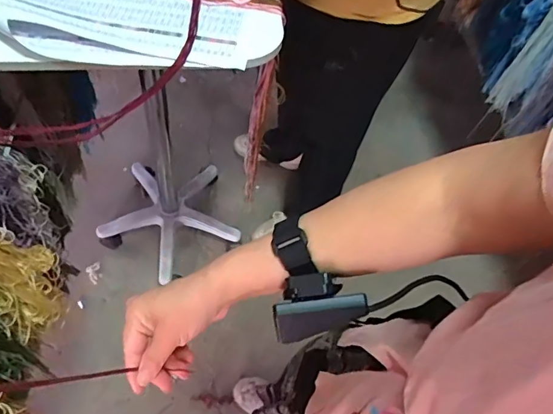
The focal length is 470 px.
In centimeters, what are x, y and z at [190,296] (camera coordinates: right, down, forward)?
(-6.9, 7.2, 37.2)

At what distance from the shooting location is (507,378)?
227mm

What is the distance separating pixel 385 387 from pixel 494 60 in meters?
1.063

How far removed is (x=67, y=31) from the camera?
47.2 cm

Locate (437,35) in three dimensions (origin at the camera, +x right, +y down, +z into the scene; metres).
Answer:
(0.562, -0.603, 1.671)

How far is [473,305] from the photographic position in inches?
13.84

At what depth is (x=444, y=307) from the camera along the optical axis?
16.83 inches

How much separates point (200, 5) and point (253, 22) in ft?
0.216

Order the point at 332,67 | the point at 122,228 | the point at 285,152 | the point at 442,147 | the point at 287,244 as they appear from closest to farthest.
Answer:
1. the point at 287,244
2. the point at 332,67
3. the point at 122,228
4. the point at 285,152
5. the point at 442,147

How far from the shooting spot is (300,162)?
149.6cm

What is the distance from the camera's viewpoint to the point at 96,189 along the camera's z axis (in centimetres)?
140.1

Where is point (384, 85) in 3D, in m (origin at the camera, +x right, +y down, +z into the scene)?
(0.207, -0.235, 0.914)

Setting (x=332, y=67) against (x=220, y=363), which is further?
(x=220, y=363)

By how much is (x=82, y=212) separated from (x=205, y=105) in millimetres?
541

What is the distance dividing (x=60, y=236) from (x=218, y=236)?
56.9cm

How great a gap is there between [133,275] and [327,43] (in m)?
0.862

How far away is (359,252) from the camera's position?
0.355 meters

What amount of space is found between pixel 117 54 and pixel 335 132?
614mm

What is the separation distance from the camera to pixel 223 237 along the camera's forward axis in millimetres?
1313

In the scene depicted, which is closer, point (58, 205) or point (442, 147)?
point (58, 205)

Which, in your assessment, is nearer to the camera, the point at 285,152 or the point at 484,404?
the point at 484,404

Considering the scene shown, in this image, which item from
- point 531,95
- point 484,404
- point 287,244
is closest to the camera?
point 484,404

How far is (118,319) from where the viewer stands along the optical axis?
1.205 metres
